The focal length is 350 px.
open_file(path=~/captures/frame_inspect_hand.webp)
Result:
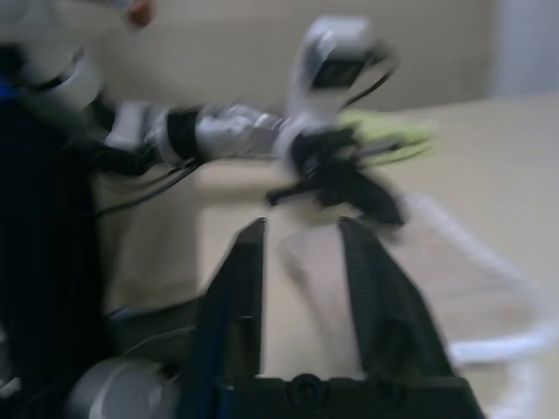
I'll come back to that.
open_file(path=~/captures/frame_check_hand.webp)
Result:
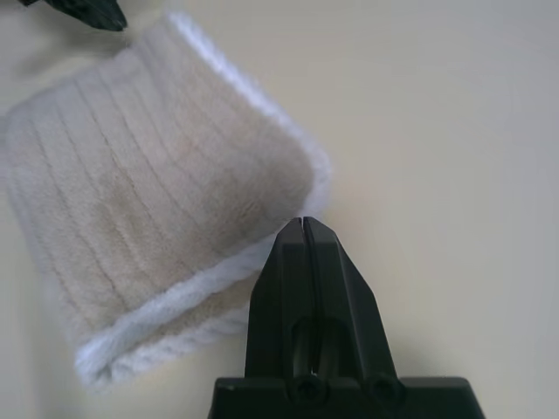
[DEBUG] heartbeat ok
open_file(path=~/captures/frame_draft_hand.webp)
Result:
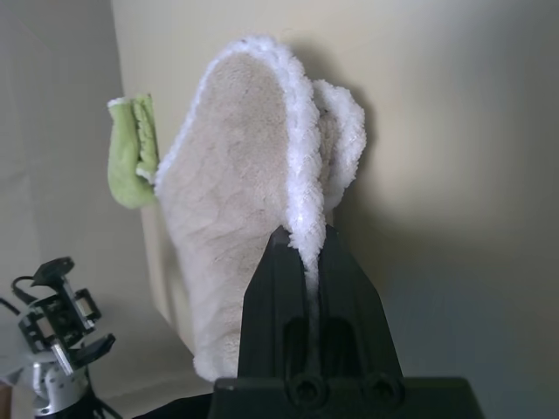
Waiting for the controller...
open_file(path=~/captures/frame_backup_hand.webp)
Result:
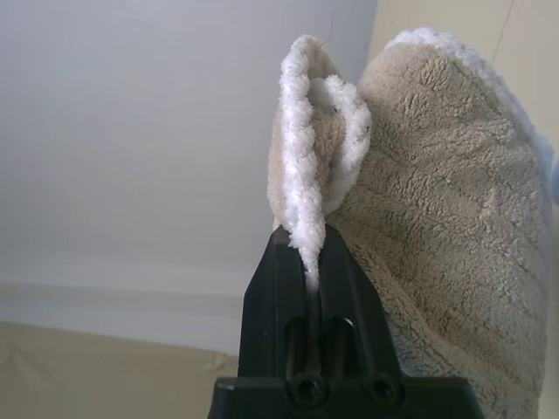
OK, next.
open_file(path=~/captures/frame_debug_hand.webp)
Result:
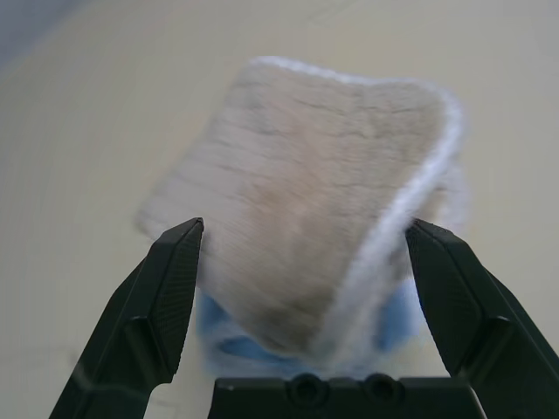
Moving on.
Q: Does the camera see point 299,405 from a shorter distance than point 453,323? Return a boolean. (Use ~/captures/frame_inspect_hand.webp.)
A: true
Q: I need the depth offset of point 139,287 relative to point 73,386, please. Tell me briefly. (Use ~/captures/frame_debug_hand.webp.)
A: Around 23 mm deeper.
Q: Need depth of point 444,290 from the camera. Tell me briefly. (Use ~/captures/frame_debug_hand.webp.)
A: 97 mm, roughly.
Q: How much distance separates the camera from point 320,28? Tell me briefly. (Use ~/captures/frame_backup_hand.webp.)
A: About 619 mm from the camera.
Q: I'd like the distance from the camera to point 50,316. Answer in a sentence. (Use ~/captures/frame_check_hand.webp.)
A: The depth is 166 mm.
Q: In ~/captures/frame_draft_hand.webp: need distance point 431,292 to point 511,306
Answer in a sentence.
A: I'd say 30 mm.
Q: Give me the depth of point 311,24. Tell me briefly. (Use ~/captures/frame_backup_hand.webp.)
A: Somewhere near 617 mm.
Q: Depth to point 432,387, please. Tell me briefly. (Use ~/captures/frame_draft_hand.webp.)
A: Roughly 61 mm.
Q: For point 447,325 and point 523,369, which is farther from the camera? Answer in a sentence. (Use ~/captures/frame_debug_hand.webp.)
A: Point 447,325 is further.
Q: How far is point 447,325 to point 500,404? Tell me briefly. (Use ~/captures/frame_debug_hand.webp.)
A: Around 21 mm, point to point.
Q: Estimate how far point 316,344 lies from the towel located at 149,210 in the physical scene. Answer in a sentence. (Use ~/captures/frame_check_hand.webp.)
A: That's roughly 120 mm.
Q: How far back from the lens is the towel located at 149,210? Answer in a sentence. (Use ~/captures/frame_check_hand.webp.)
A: The towel located at 149,210 sits about 174 mm away.
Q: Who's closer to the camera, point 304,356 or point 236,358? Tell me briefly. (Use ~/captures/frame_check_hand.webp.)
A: Point 304,356, by the look of it.
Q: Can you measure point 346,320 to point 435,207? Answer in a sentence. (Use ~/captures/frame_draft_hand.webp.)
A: The distance is about 74 mm.
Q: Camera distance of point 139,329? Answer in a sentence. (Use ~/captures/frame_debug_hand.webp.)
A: I'd estimate 79 mm.
